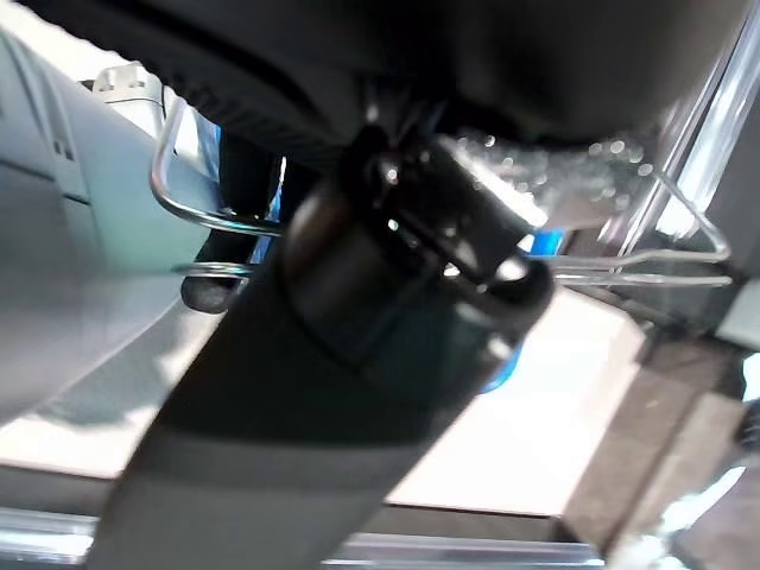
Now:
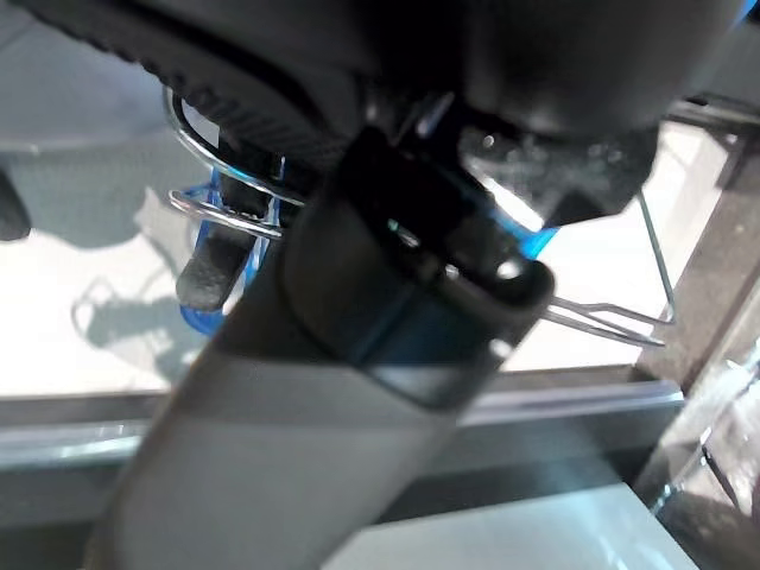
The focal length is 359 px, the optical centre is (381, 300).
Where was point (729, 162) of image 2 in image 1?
[647, 342]
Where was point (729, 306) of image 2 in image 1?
[644, 476]
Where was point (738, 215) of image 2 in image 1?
[651, 391]
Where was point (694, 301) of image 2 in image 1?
[613, 463]
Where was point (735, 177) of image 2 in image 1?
[651, 356]
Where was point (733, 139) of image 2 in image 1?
[650, 325]
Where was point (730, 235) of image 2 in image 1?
[645, 408]
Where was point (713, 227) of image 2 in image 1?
[631, 396]
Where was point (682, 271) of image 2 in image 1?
[604, 432]
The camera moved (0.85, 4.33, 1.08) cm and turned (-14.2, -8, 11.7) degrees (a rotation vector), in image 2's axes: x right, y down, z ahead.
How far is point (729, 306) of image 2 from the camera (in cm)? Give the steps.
Same point in image 1: (644, 476)
Lens distortion: small
With the camera's turn undone = (644, 476) rotated by (14.2, 8, -11.7) degrees = (731, 328)
Shift in y = 328 - 306 = 22 px
Pixels from centre = 328 - 300 = 28 px
Depth = (focal length * move down - pixels from centre * move ahead) / shift = (359 * 4.33 - 28 * 1.08) / 22 = (1554.47 - 30.24) / 22 = 1524.23 / 22 = 69.3 cm
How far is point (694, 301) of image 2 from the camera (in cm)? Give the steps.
Same point in image 1: (613, 463)
Lens distortion: small
With the camera's turn undone = (613, 463) rotated by (14.2, 8, -11.7) degrees = (694, 321)
Shift in y = 321 - 301 = 20 px
Pixels from centre = 321 - 300 = 21 px
Depth = (focal length * move down - pixels from centre * move ahead) / shift = (359 * 4.33 - 21 * 1.08) / 20 = (1554.47 - 22.68) / 20 = 1531.79 / 20 = 76.6 cm
